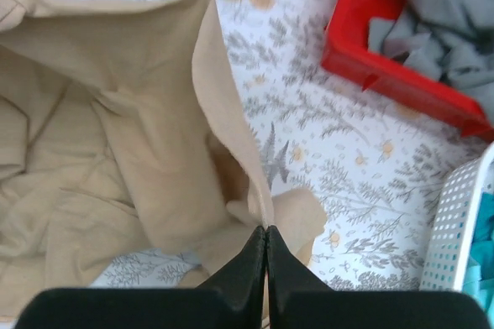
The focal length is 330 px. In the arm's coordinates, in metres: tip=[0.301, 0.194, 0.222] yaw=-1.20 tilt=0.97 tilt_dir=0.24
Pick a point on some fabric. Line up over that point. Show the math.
Fabric: pixel (129, 153)
Spot straight below the gripper: (236, 226)
Offset right in the picture ~ -0.099 m
Offset up in the picture ~ 0.068 m
Picture right, in the arm's axes = (cos(yaw), sin(yaw)) = (cos(-1.20), sin(-1.20)) = (0.362, -0.932)
Picture up, in the arm's axes = (-sin(yaw), cos(yaw)) = (0.932, 0.362)
Move = offset right * picture right + offset up * picture up = -0.099 * (0.362, -0.932) + 0.068 * (0.932, 0.362) = (0.028, 0.117) m
Goal = tip + move = (0.301, 0.194) + (0.028, 0.117) = (0.329, 0.311) m
Distance to move = sqrt(0.028**2 + 0.117**2) = 0.120 m
Lined up already (within 0.02 m)? 0.120 >= 0.02, so no
